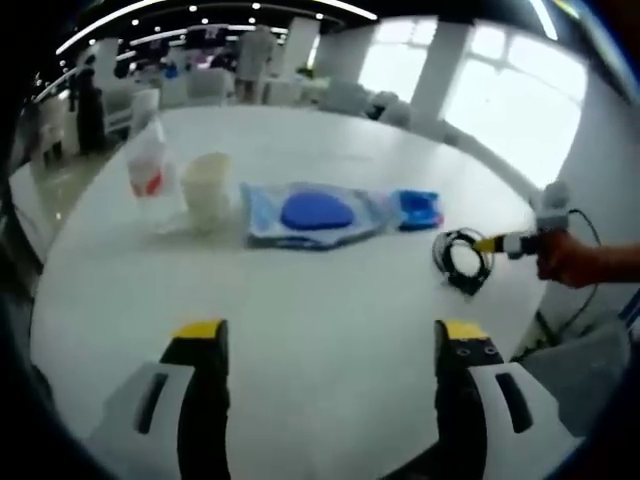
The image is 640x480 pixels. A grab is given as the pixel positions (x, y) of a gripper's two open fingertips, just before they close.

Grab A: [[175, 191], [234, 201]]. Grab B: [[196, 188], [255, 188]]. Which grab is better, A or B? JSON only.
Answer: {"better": "A", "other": "finger_hits_object"}

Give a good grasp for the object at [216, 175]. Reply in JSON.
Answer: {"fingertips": [[175, 192], [239, 182]]}

